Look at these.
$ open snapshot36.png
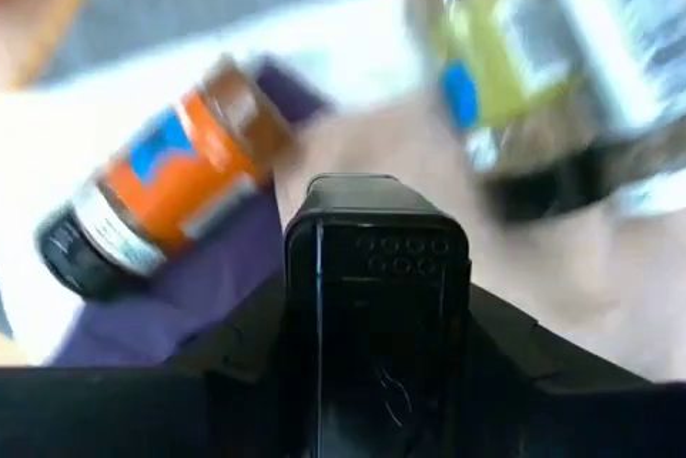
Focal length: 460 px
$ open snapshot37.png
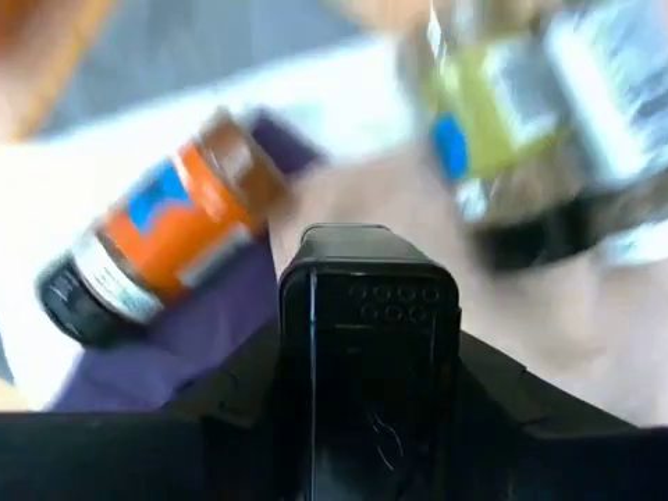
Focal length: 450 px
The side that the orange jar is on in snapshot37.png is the left.
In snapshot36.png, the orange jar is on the left.
